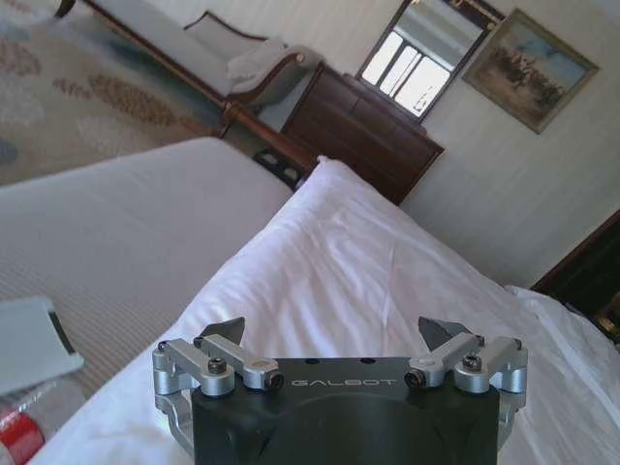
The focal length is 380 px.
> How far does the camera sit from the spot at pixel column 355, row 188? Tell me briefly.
Close to 1.48 meters.
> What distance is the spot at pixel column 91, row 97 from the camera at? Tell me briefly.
Approximately 2.24 meters.
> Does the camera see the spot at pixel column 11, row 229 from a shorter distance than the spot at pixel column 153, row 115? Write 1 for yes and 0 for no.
1
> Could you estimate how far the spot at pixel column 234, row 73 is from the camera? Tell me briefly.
2.94 meters or so.
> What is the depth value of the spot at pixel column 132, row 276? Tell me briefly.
Looks like 0.75 meters.
